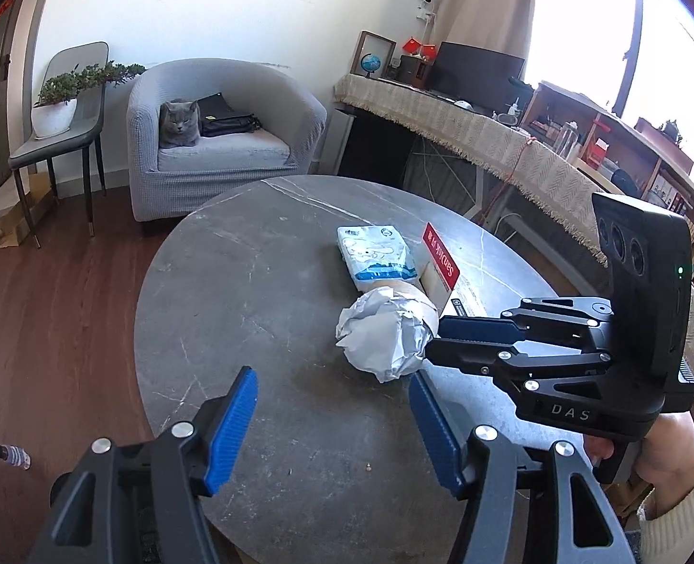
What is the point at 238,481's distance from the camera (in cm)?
10.5

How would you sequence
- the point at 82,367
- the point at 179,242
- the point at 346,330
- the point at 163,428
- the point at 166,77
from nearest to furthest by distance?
the point at 163,428 < the point at 346,330 < the point at 179,242 < the point at 82,367 < the point at 166,77

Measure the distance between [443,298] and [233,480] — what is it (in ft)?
0.606

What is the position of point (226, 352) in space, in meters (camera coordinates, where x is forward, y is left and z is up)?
(0.156, 0.069, -0.040)

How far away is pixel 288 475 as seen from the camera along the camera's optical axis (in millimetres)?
115

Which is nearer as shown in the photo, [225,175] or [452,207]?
[225,175]

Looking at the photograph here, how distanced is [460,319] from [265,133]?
115.0cm

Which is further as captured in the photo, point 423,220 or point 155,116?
point 155,116

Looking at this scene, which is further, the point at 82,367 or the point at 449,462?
the point at 82,367

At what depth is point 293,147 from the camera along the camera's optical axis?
1003 millimetres

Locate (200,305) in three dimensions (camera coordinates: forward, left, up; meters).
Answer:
(0.174, 0.095, -0.015)

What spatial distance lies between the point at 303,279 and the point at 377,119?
150.2cm

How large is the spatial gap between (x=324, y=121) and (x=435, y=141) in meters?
0.443

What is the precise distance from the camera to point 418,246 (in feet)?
1.049

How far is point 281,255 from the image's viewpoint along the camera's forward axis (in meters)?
0.238

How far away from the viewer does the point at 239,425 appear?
0.293 ft

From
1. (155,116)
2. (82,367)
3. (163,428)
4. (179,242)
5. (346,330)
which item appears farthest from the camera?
(155,116)

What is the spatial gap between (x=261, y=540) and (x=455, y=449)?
3.73 inches

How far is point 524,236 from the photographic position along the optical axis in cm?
106.1

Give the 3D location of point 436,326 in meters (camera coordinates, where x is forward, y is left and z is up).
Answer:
(0.167, -0.053, -0.026)

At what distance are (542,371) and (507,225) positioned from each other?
3.978 feet

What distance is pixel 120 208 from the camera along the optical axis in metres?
1.028

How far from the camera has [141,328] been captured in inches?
5.73
